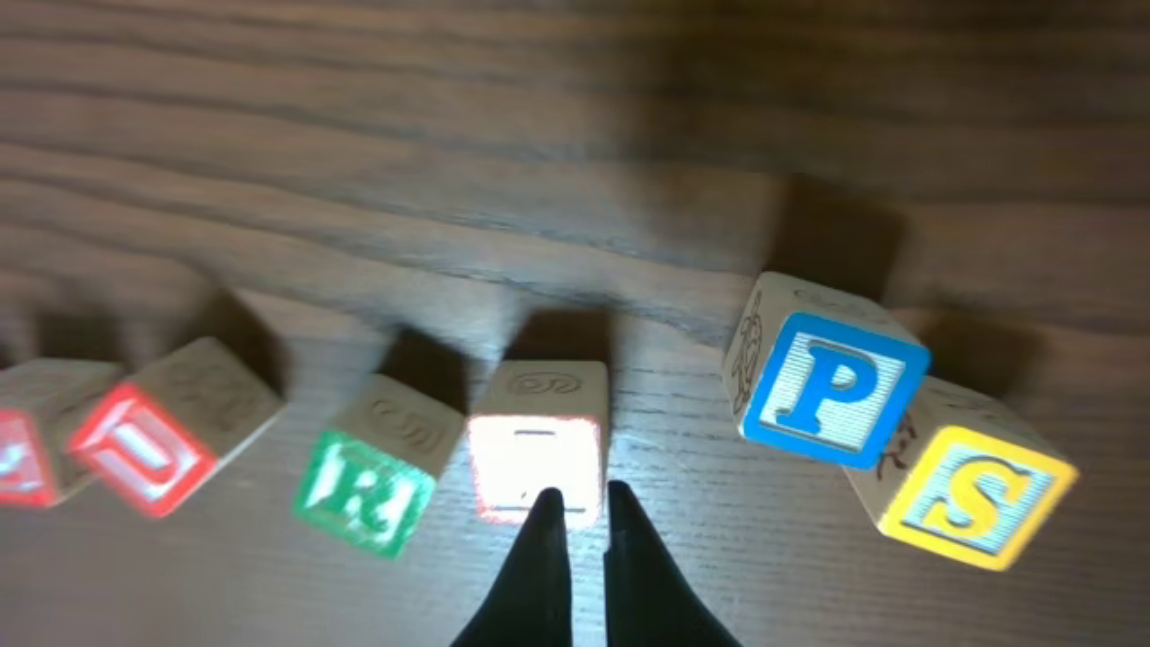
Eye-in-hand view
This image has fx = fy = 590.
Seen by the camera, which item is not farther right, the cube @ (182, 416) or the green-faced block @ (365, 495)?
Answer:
the cube
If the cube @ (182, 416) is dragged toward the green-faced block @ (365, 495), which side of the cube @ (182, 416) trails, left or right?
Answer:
left
